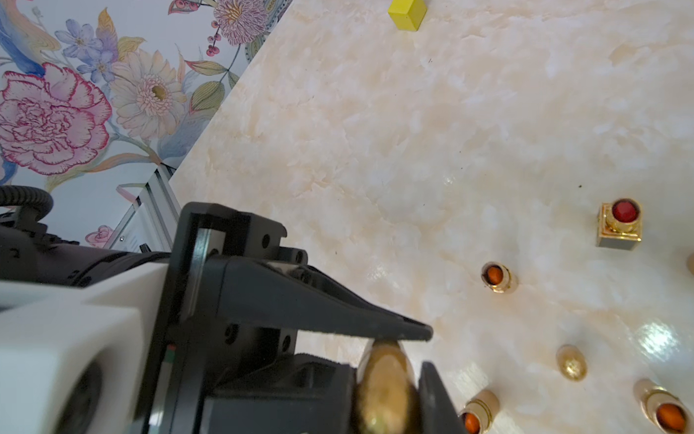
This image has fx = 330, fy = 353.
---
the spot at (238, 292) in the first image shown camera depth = 0.125 meters
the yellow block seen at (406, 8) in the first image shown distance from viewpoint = 0.357 meters
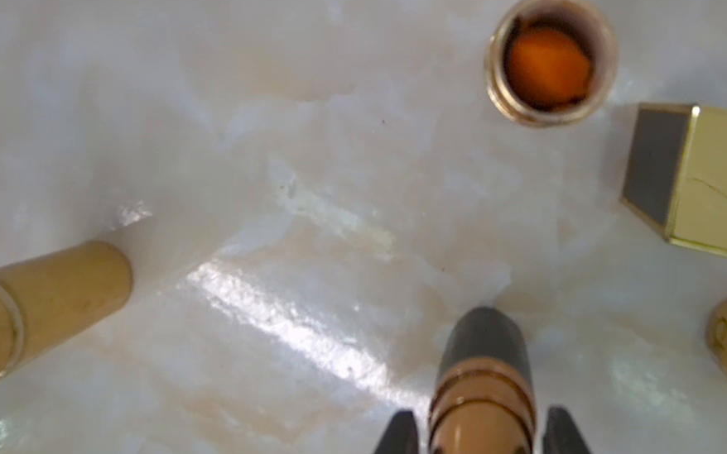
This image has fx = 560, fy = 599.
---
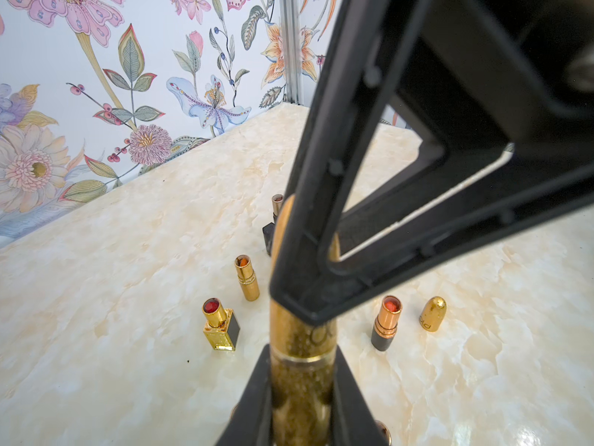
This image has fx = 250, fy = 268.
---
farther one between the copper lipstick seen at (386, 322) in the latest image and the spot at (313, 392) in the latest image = the copper lipstick seen at (386, 322) in the latest image
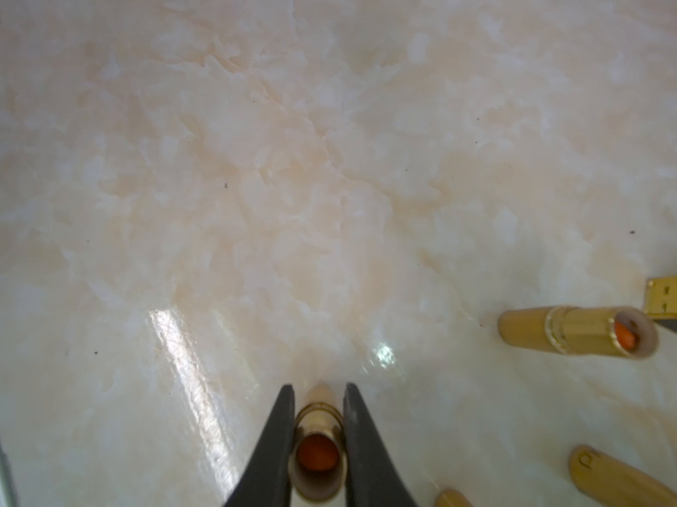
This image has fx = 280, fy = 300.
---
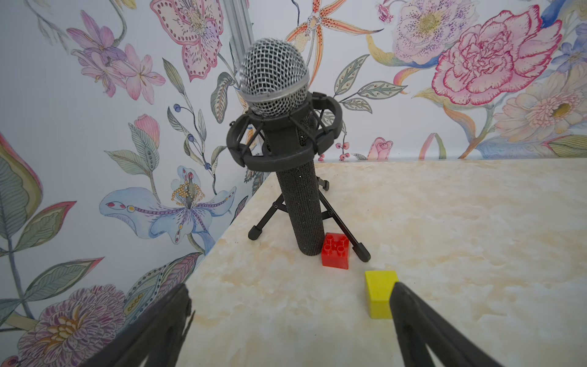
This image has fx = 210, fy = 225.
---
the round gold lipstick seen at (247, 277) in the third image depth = 0.274 meters
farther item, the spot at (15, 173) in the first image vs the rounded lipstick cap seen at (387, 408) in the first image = the spot at (15, 173) in the first image
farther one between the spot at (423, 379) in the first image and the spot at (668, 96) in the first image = the spot at (668, 96) in the first image
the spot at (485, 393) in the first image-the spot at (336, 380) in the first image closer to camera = the spot at (336, 380) in the first image
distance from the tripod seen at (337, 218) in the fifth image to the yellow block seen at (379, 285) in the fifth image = 0.085 meters
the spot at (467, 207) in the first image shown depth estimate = 0.295 meters
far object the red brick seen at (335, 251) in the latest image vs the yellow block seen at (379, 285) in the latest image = the red brick
